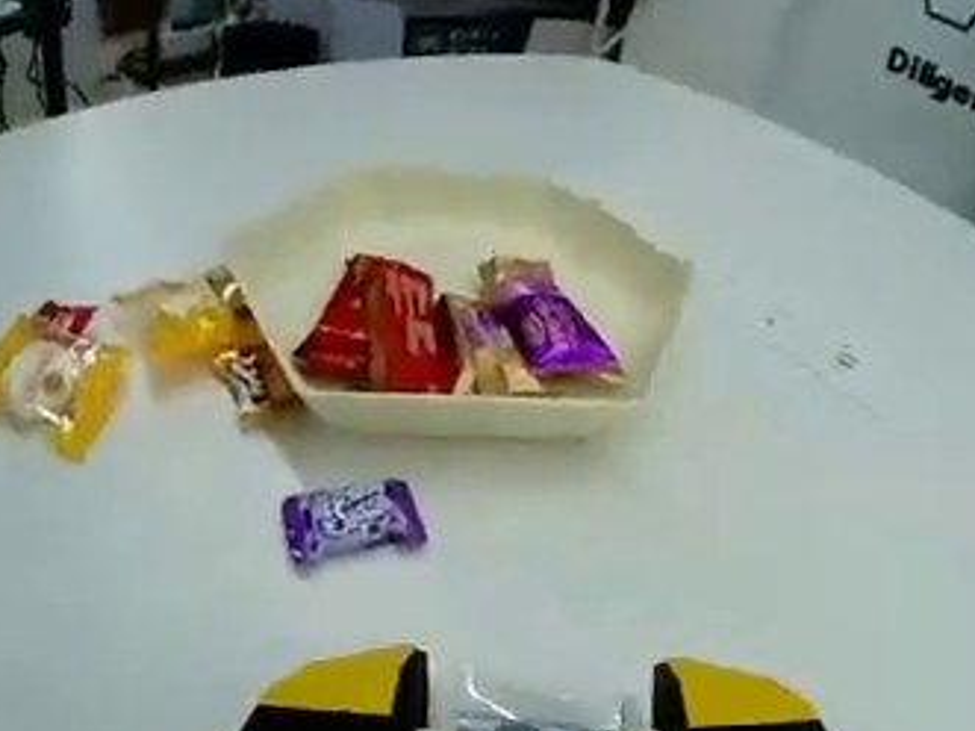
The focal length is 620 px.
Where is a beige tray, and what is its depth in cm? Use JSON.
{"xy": [440, 222], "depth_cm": 35.2}
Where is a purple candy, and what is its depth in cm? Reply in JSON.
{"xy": [334, 523], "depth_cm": 18.6}
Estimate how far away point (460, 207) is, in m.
0.355
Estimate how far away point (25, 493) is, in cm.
16.9
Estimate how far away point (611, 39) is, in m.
2.409
